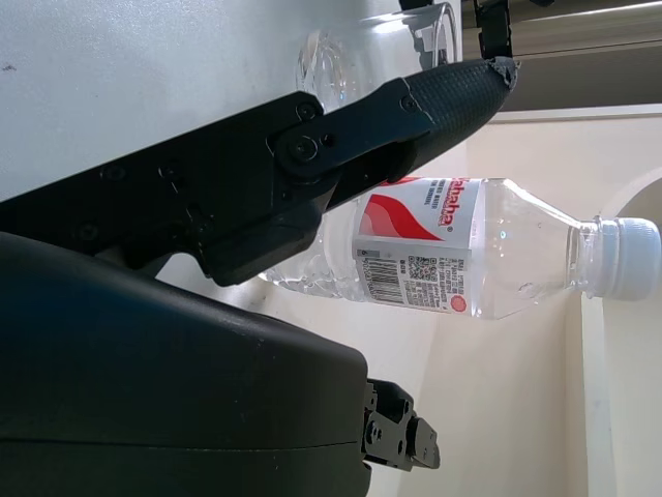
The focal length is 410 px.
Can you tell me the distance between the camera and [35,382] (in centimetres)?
4.6

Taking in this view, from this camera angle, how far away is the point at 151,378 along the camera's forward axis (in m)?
0.06

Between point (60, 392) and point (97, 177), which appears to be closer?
point (60, 392)

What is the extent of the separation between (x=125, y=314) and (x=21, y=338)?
11 millimetres

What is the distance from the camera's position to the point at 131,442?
0.05 m

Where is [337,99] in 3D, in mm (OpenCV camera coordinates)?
(-1, -101, 274)

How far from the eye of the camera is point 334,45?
26.8 centimetres

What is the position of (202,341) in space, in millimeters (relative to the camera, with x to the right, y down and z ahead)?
(-20, 13, 60)

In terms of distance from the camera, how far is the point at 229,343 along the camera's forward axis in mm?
63

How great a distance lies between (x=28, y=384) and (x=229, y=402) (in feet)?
0.09

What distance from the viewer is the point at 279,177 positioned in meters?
0.08

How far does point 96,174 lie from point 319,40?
22.4cm

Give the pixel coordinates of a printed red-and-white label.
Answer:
[418, 253]

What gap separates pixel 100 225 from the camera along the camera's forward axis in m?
0.07

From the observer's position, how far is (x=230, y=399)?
6.3 cm
